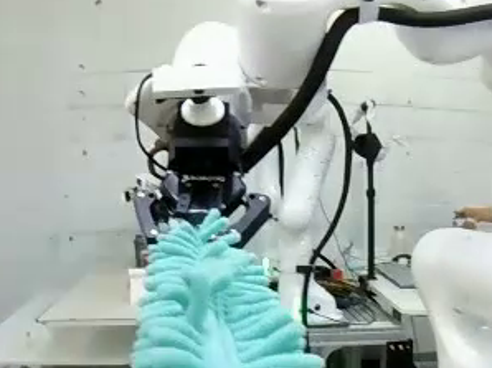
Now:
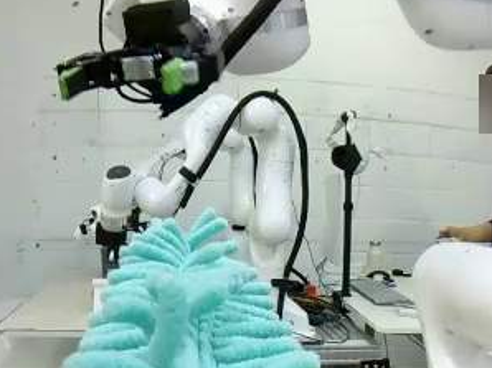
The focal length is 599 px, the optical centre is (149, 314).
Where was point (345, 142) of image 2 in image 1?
[366, 131]
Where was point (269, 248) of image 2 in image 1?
[292, 235]
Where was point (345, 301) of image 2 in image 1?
[371, 284]
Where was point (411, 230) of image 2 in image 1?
[434, 213]
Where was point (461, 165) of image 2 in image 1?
[482, 148]
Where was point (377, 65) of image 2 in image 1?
[396, 52]
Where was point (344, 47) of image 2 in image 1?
[363, 35]
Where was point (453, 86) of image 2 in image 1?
[470, 71]
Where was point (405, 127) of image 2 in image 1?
[426, 113]
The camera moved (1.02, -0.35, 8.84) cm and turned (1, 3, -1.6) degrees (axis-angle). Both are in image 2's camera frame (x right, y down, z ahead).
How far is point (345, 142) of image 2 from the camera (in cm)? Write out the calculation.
Same point in image 1: (366, 131)
Lens distortion: too large to triangulate
Estimated depth ≈ 197.4 cm
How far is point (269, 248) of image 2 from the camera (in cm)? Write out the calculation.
Same point in image 1: (292, 235)
Lens distortion: small
Corrected for the turn = (292, 235) rotated by (-1, -3, 1.6) degrees = (261, 250)
Shift in x = 261 - 269 = -8 px, too small to triangulate
Estimated depth ≈ 177.7 cm
